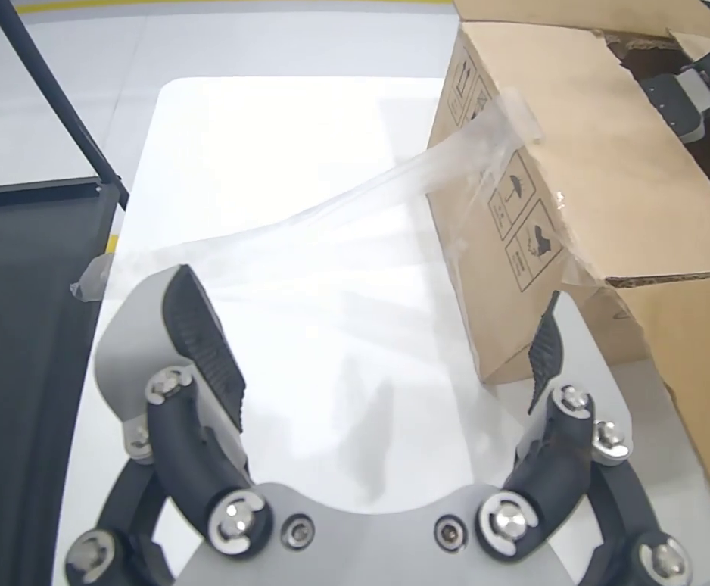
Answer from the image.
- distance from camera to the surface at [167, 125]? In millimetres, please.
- That's 419 millimetres.
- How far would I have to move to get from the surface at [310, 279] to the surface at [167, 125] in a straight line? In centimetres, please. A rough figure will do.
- 27 centimetres
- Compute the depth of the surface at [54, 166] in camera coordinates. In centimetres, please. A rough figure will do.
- The surface at [54, 166] sits about 117 centimetres away.
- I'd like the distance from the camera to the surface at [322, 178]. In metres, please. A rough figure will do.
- It's 0.39 metres away.
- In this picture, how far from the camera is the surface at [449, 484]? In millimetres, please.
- I'd say 257 millimetres.
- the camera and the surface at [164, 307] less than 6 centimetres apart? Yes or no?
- no
